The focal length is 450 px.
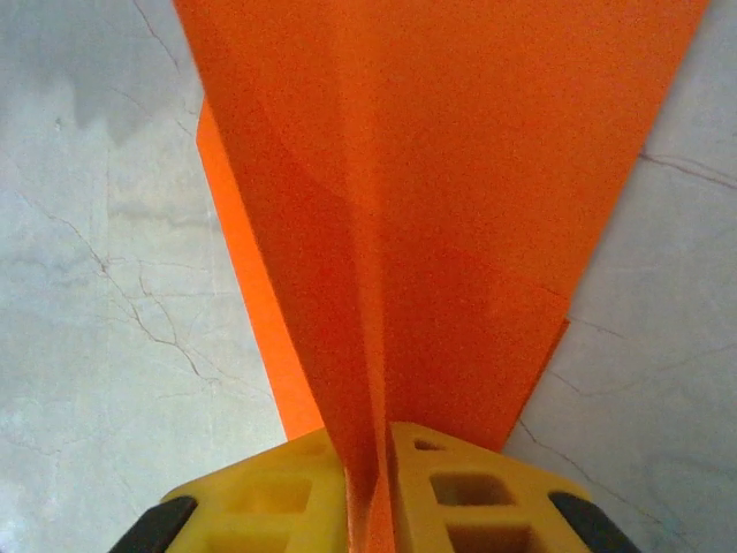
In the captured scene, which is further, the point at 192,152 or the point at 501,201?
the point at 192,152

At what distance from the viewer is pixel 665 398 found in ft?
0.232

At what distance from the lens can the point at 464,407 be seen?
3.26 inches

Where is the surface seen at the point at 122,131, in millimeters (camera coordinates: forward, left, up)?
(136, 73, 44)

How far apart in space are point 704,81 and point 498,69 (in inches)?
1.18

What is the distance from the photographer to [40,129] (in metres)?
0.160

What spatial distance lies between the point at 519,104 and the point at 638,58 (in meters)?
0.018

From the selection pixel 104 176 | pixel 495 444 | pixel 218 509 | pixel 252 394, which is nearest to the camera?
pixel 218 509

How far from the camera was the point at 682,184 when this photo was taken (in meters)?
0.068

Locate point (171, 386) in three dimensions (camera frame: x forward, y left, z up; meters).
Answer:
(0.131, 0.056, -0.032)

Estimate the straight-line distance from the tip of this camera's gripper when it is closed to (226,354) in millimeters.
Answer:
48

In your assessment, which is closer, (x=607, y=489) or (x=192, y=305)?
(x=607, y=489)

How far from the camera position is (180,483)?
0.432 feet

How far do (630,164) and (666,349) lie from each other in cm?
3.0

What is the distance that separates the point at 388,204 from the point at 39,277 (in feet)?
0.485

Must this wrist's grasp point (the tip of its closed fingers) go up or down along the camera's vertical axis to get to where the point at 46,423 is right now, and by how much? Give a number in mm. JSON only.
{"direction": "down", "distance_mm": 20}

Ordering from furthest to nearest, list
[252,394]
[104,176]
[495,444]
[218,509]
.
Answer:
[104,176] → [252,394] → [495,444] → [218,509]

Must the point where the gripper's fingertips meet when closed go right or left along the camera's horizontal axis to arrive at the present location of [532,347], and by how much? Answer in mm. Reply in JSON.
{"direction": "right", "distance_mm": 28}

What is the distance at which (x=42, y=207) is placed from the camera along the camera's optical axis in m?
0.162

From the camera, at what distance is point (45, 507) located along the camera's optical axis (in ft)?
0.567

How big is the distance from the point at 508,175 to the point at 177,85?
0.095 metres

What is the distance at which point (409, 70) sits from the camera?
0.084m

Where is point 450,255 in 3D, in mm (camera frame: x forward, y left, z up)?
(82, -16, 4)

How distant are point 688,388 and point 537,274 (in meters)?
0.028

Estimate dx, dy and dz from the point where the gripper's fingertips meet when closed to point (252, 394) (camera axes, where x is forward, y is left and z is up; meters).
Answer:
(0.022, 0.030, 0.005)

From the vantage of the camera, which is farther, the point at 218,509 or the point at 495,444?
the point at 495,444

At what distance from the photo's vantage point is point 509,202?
77 millimetres
